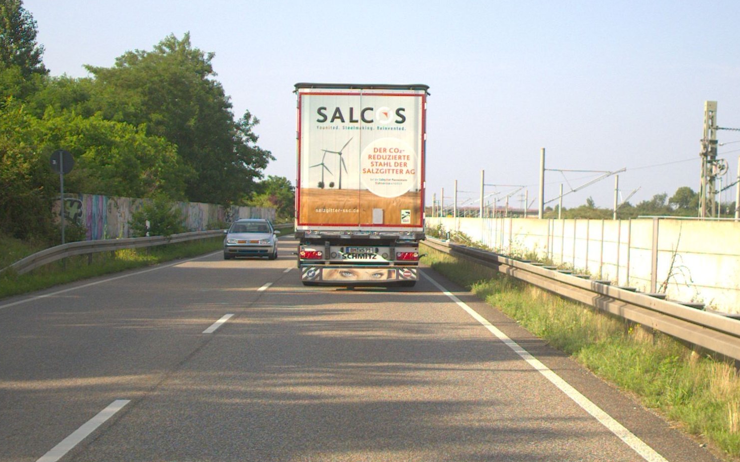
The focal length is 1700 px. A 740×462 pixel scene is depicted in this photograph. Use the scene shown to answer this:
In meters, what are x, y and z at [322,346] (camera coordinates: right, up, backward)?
(-0.55, -1.31, -19.53)

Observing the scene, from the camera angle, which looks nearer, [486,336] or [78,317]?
[486,336]

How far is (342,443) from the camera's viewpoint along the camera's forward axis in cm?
1138

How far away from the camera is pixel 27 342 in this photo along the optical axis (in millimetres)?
19651

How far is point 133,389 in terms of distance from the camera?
14676mm

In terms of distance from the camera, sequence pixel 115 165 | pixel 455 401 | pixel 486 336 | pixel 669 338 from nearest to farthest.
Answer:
pixel 455 401 → pixel 669 338 → pixel 486 336 → pixel 115 165

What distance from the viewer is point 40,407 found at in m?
13.4

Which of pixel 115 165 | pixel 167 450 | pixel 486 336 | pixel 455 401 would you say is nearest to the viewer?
pixel 167 450

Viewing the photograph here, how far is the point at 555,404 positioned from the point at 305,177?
1880cm

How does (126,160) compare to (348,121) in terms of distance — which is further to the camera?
(126,160)

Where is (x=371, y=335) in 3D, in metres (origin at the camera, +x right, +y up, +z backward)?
(0.01, -1.30, -21.38)

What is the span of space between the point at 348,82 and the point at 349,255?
3278 millimetres

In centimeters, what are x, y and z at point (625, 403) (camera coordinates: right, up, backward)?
(208, -140, -1385)

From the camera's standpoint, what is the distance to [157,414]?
12846mm

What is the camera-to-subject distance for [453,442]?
11.5 m

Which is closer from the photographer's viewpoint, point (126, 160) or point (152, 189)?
point (126, 160)

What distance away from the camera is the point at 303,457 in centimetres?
1061

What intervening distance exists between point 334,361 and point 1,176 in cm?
3613

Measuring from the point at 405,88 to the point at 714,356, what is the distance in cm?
1688

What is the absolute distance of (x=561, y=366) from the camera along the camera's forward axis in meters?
17.2

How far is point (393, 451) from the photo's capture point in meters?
11.0

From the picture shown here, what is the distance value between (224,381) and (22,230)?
3803 centimetres

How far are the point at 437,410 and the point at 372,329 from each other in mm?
9085
